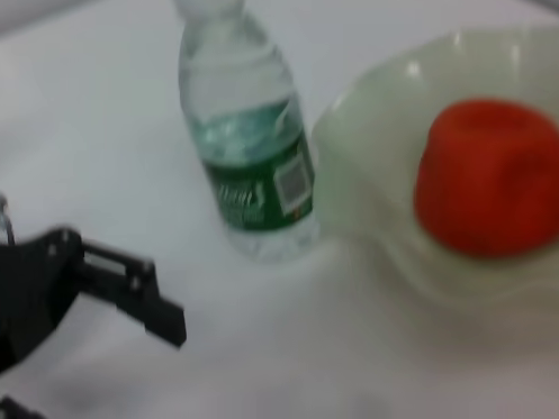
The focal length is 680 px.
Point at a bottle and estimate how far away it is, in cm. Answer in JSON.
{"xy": [246, 155], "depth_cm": 33.6}
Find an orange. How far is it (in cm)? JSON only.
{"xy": [487, 178], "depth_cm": 32.7}
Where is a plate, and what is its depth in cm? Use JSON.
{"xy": [369, 151], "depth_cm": 40.2}
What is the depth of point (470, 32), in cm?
42.0
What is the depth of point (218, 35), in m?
0.314
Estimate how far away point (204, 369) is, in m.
0.346
